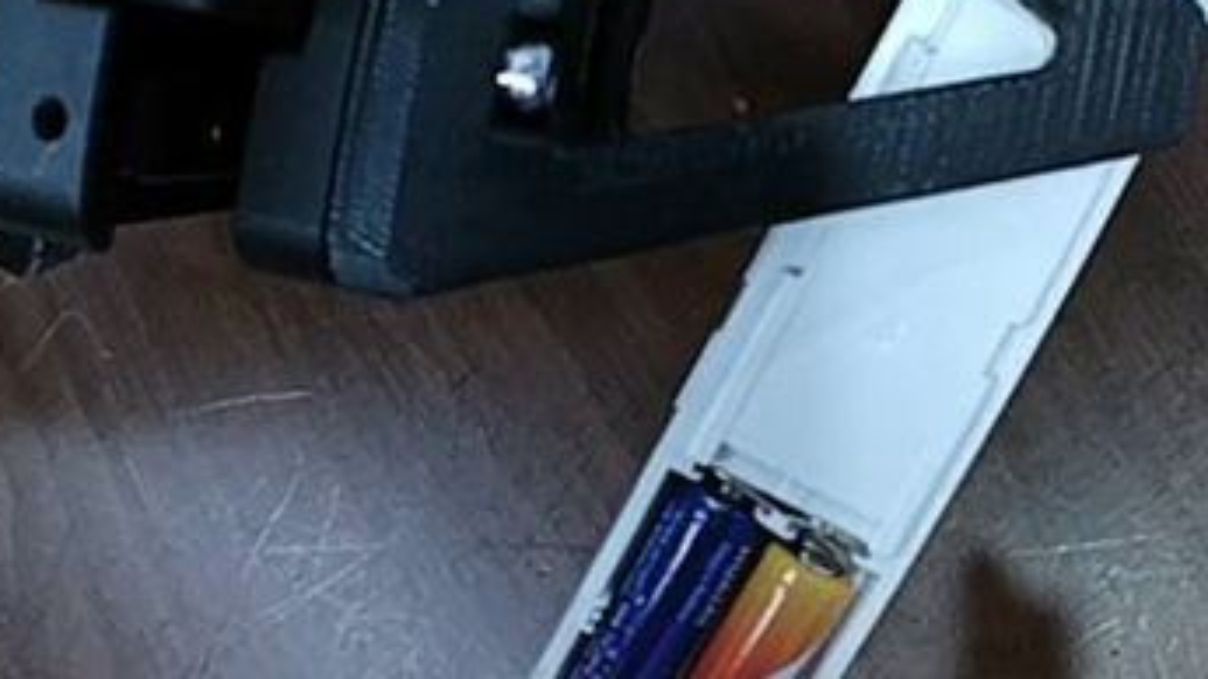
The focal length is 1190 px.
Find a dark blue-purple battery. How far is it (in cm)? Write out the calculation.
Position in the image: (702, 547)
Edges: (593, 630), (679, 678)
Apparent size = √((679 − 593)² + (678 − 630)²) = 98 px
True size ≈ 1.0 cm
Distance from the camera = focal length × true size / apparent size = 1190 × 1.0 / 98 = 12.1 cm
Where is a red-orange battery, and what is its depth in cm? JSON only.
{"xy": [786, 614], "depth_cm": 11.8}
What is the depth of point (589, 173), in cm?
9.8
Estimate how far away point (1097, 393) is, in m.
0.209
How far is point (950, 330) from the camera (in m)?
0.116
